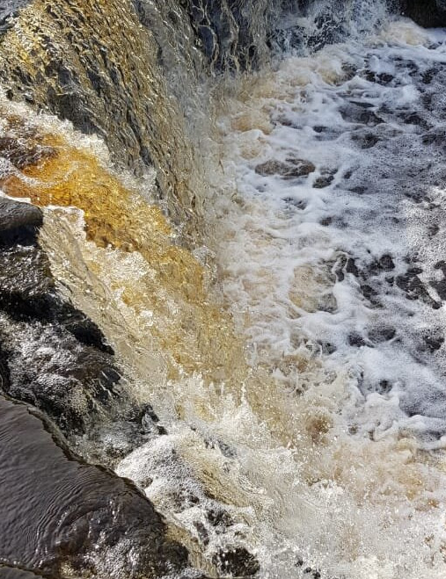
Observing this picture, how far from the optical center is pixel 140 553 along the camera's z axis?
2.22 metres

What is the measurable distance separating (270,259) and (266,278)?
0.22 meters

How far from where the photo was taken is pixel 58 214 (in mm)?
3602

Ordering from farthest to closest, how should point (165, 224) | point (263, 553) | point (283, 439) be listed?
point (165, 224)
point (283, 439)
point (263, 553)

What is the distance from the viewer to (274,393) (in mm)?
4055

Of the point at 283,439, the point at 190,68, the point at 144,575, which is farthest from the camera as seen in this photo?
the point at 190,68

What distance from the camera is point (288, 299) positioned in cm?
484

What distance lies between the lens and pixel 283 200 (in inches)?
229

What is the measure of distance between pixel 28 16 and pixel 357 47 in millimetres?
4428

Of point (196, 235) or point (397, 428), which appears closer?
point (397, 428)

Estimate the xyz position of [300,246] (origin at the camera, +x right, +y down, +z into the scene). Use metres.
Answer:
(0.62, -0.34, 5.33)

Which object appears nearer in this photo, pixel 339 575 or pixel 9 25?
pixel 339 575

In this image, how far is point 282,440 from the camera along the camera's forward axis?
145 inches

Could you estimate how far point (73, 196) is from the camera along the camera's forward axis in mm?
3771

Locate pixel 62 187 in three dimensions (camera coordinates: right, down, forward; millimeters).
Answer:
(-902, -574, 3791)

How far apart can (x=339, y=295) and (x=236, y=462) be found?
2028mm

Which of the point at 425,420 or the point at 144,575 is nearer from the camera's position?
the point at 144,575

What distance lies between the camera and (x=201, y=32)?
21.4 ft

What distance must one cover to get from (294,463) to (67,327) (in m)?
1.41

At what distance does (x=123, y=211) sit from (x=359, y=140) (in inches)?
133

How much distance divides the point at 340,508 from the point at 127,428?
121cm

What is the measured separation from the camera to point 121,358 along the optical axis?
10.7ft

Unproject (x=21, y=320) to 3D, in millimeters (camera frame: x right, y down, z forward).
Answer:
(-927, 142, 3081)
